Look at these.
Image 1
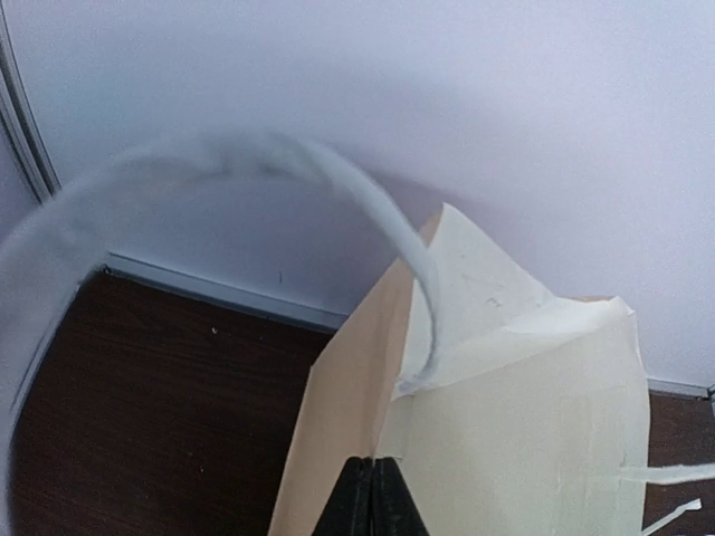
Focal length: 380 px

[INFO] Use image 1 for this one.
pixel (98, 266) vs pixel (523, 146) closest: Pixel (523, 146)
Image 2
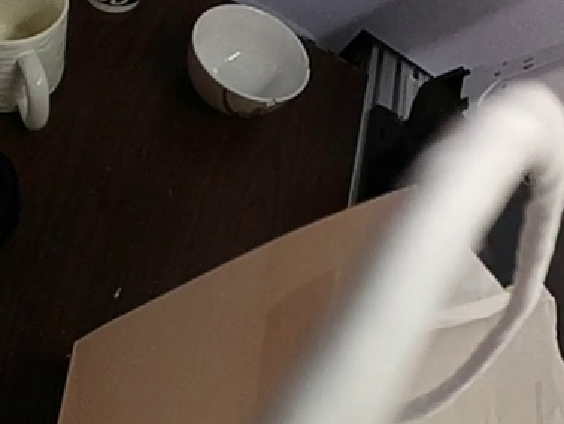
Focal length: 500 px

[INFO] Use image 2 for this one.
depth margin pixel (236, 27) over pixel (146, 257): 7.9 cm
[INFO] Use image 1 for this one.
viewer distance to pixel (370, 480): 8.0 cm
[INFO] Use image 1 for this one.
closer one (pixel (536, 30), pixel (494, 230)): Pixel (536, 30)
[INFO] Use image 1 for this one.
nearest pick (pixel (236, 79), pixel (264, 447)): Pixel (236, 79)
